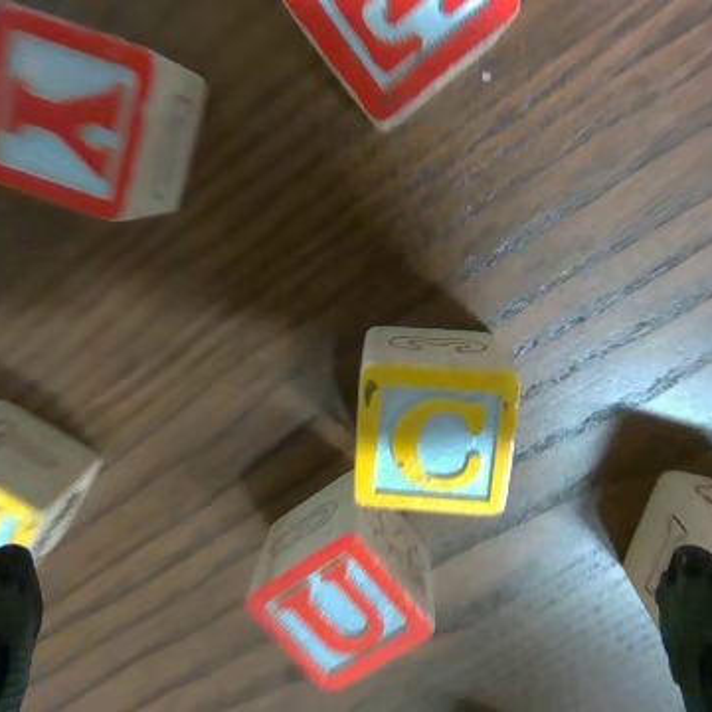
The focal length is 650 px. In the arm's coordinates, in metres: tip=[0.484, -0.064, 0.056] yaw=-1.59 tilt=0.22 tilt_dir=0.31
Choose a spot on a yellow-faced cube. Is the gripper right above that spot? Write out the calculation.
Yellow-faced cube: at (438, 412)
Where the gripper would land: (350, 489)
Offset right in the picture ≈ 0.017 m
Offset up in the picture ≈ 0.016 m
Picture right, in the arm's axes = (cos(yaw), sin(yaw)) = (cos(-1.59), sin(-1.59)) = (-0.019, -1.000)
Picture up, in the arm's axes = (-sin(yaw), cos(yaw)) = (1.000, -0.019)
Move = offset right × picture right + offset up × picture up = 0.017 × (-0.019, -1.000) + 0.016 × (1.000, -0.019) = (0.016, -0.017) m
Goal = tip + move = (0.484, -0.064) + (0.016, -0.017) = (0.500, -0.081) m
Length of the move = √(0.016² + (-0.017)²) = 0.023 m
Lined up (within 0.02 m)? 0.023 ≥ 0.02, so no
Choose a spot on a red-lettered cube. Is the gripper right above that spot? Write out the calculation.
Red-lettered cube: at (89, 111)
Where the gripper would land: (350, 489)
Offset right in the picture ≈ -0.045 m
Offset up in the picture ≈ 0.070 m
Picture right, in the arm's axes = (cos(yaw), sin(yaw)) = (cos(-1.59), sin(-1.59)) = (-0.019, -1.000)
Picture up, in the arm's axes = (-sin(yaw), cos(yaw)) = (1.000, -0.019)
Move = offset right × picture right + offset up × picture up = -0.045 × (-0.019, -1.000) + 0.070 × (1.000, -0.019) = (0.071, 0.044) m
Goal = tip + move = (0.484, -0.064) + (0.071, 0.044) = (0.555, -0.020) m
Length of the move = √(0.071² + 0.044²) = 0.084 m
Lined up (within 0.02 m)? 0.084 ≥ 0.02, so no
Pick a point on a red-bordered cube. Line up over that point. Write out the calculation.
Red-bordered cube: at (398, 46)
Where the gripper would land: (350, 489)
Offset right in the picture ≈ 0.007 m
Offset up in the picture ≈ 0.080 m
Picture right, in the arm's axes = (cos(yaw), sin(yaw)) = (cos(-1.59), sin(-1.59)) = (-0.019, -1.000)
Picture up, in the arm's axes = (-sin(yaw), cos(yaw)) = (1.000, -0.019)
Move = offset right × picture right + offset up × picture up = 0.007 × (-0.019, -1.000) + 0.080 × (1.000, -0.019) = (0.080, -0.009) m
Goal = tip + move = (0.484, -0.064) + (0.080, -0.009) = (0.564, -0.073) m
Length of the move = √(0.080² + (-0.009)²) = 0.081 m
Lined up to begin with (within 0.02 m)? 0.081 ≥ 0.02, so no
